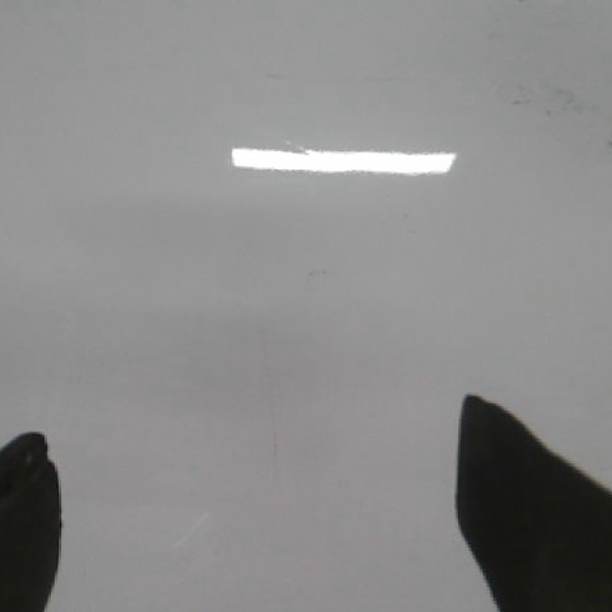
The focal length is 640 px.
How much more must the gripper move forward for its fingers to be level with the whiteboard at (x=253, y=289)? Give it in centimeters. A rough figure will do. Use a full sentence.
To be level with the whiteboard at (x=253, y=289), the gripper must still advance 22 centimeters.
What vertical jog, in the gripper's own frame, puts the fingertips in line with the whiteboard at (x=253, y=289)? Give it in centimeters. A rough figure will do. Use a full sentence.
The up/down move of the end effector in its own frame that lines it up with the whiteboard at (x=253, y=289) is 4 centimeters down.
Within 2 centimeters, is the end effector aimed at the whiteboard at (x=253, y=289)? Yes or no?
no
